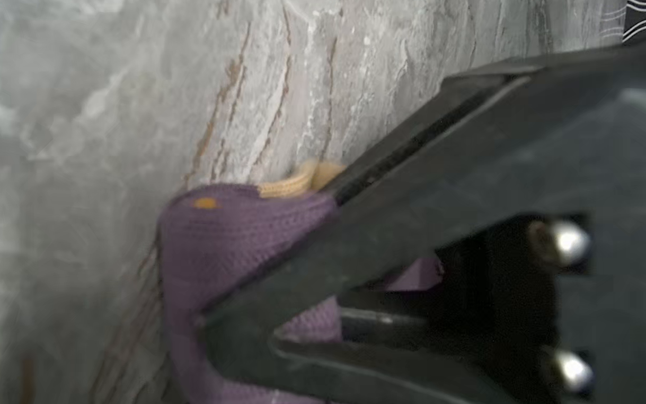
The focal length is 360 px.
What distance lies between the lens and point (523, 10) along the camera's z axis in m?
0.273

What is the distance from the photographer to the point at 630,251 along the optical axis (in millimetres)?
58

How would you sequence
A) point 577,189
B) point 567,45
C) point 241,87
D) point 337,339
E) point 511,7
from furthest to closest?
point 567,45 > point 511,7 > point 241,87 > point 337,339 > point 577,189

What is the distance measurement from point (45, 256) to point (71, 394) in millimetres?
30

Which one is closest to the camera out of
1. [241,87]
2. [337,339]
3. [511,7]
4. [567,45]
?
[337,339]

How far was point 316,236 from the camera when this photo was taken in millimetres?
68

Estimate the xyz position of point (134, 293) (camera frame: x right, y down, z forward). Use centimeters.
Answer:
(-4.5, 2.1, 7.8)

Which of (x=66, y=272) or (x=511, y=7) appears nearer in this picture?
(x=66, y=272)

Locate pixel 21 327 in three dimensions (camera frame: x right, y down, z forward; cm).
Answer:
(-6.0, 2.4, 6.1)

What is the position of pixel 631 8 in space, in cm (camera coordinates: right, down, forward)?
(42.6, -25.6, 60.8)

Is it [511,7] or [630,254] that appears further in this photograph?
[511,7]

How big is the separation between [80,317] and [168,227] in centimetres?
2.7

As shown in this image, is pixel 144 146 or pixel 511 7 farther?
pixel 511 7

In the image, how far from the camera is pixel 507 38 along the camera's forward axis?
25.3cm

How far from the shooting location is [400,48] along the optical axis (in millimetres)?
160

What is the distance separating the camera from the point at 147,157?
0.260ft

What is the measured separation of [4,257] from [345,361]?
0.226 feet

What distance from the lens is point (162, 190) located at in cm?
8.3

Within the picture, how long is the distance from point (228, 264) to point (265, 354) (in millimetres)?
18

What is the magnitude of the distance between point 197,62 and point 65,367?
0.074 meters

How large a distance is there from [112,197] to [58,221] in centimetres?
1.2

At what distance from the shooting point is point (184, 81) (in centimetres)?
8.6

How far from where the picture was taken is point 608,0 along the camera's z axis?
491 mm
